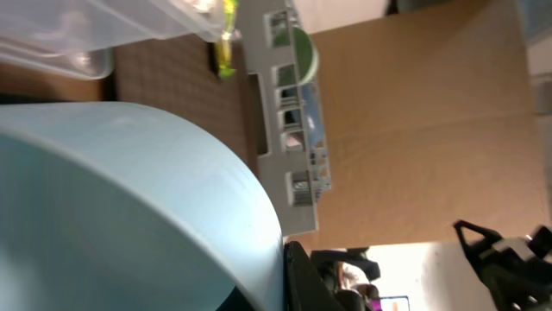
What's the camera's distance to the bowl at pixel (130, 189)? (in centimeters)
5.3 centimeters
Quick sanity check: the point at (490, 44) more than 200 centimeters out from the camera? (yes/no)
No
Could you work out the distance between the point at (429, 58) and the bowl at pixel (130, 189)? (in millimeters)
1119 millimeters
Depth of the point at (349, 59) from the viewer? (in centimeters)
102.4 centimeters
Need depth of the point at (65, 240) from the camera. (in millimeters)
115 millimeters
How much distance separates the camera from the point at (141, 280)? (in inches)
4.9 inches
